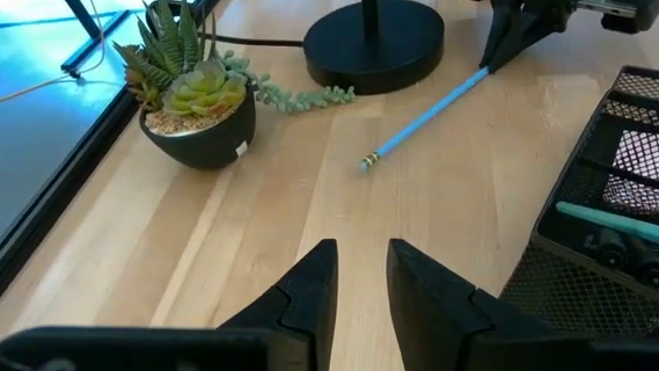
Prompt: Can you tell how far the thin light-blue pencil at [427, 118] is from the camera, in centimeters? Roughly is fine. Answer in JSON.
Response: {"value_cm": 35}

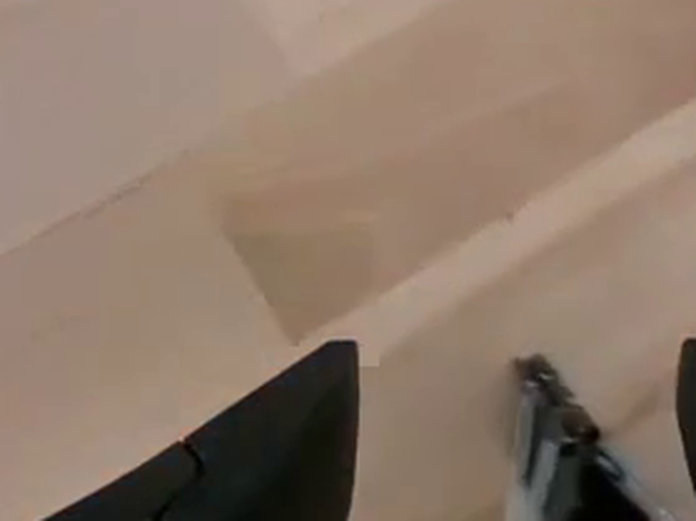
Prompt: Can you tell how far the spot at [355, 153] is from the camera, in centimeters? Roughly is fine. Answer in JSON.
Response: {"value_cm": 17}

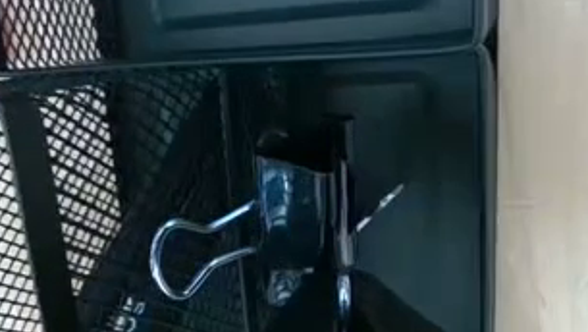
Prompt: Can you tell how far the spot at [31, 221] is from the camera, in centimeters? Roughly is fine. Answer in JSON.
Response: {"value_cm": 11}

